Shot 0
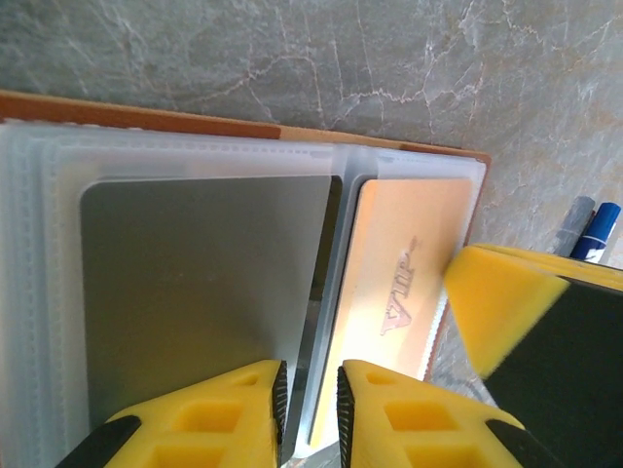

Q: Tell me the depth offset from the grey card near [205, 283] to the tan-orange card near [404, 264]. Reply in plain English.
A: Measured from the camera, the tan-orange card near [404, 264] sits behind the grey card near [205, 283] by 4.3 centimetres.
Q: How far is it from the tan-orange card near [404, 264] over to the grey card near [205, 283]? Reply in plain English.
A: distance from the tan-orange card near [404, 264] to the grey card near [205, 283] is roughly 6.5 centimetres
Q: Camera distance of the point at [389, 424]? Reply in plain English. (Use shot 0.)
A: Measured from the camera, the point at [389, 424] is 6.2 centimetres away.
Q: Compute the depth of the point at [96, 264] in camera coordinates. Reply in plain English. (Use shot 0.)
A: The point at [96, 264] lies at roughly 5.9 centimetres from the camera.
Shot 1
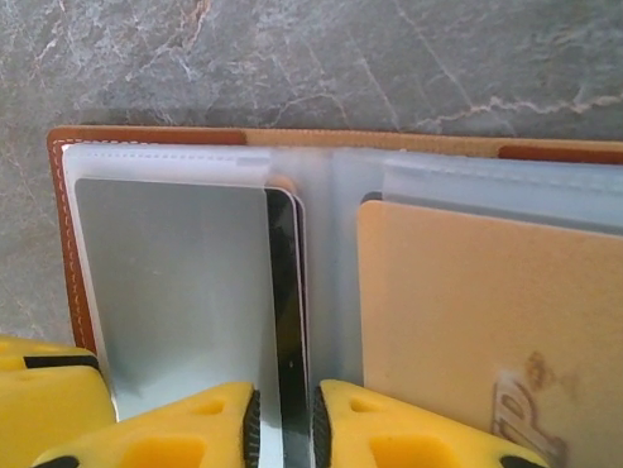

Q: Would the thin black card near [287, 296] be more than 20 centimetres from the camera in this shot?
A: No
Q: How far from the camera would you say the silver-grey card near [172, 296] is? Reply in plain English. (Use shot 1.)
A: The silver-grey card near [172, 296] is at a depth of 10.0 centimetres.
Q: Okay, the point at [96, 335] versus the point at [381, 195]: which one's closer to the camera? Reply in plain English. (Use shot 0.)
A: Between the point at [96, 335] and the point at [381, 195], the one closer to the camera is the point at [96, 335].
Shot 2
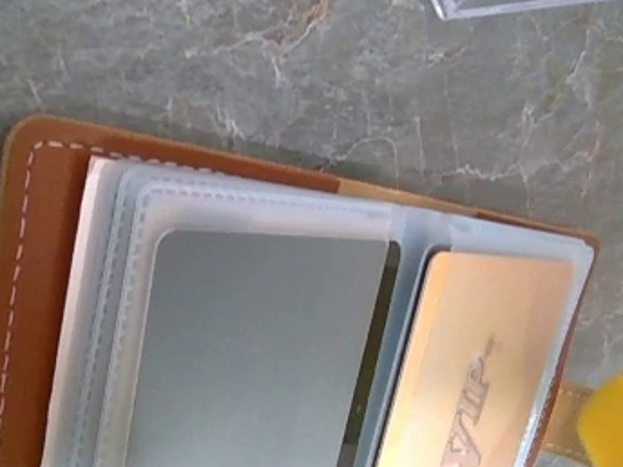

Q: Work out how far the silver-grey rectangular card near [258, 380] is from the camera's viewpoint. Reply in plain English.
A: The estimated depth of the silver-grey rectangular card near [258, 380] from the camera is 11.6 centimetres.
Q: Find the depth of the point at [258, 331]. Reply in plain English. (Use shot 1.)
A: The point at [258, 331] sits 9.3 centimetres from the camera.
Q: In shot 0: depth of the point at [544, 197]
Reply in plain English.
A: The camera is separated from the point at [544, 197] by 22.5 centimetres.
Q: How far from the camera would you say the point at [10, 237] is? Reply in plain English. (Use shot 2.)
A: The point at [10, 237] sits 8.7 centimetres from the camera.
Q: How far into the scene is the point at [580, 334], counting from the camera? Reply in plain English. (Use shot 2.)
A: As far as I can tell, the point at [580, 334] is 21.7 centimetres from the camera.
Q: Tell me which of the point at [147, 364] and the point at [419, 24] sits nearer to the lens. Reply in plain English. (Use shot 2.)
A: Between the point at [419, 24] and the point at [147, 364], the nearer to the camera turns out to be the point at [147, 364].
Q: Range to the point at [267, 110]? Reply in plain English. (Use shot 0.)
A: The camera is separated from the point at [267, 110] by 8.0 centimetres.
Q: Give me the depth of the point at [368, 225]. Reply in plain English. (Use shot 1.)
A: From where the picture was taken, the point at [368, 225] is about 7.6 centimetres away.
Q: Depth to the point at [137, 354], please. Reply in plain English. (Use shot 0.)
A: The depth of the point at [137, 354] is 6.8 centimetres.
